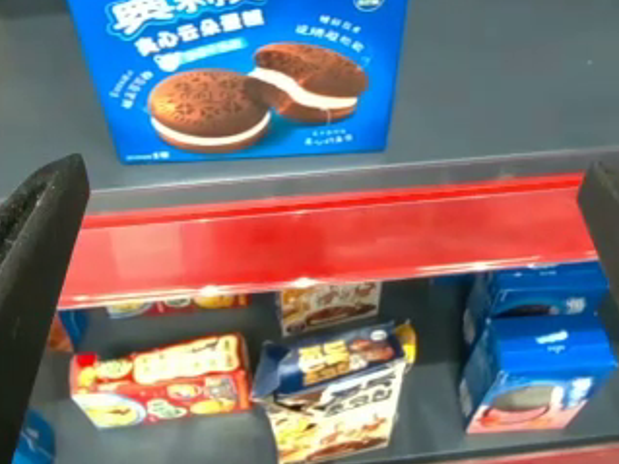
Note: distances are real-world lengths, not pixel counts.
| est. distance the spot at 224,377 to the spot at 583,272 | 0.32 m. |
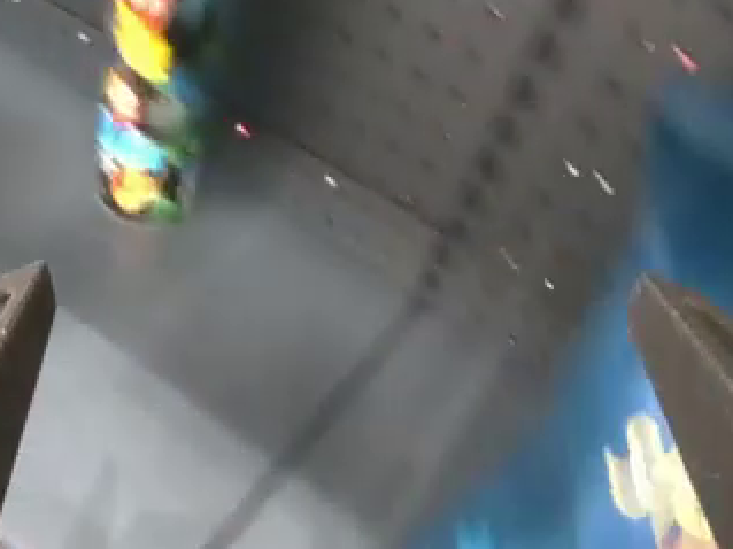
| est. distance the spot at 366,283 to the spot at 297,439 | 0.13 m. |
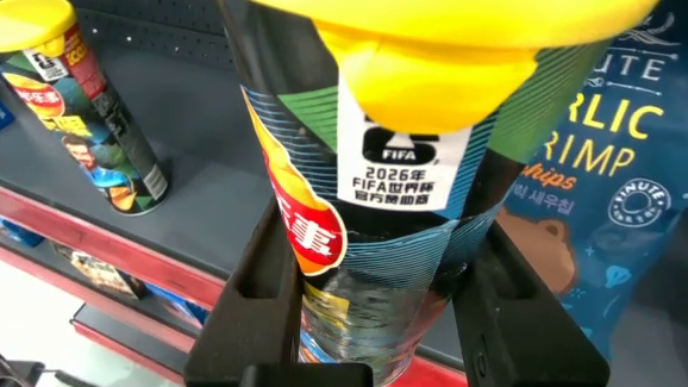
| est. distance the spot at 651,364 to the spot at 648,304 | 0.06 m. |
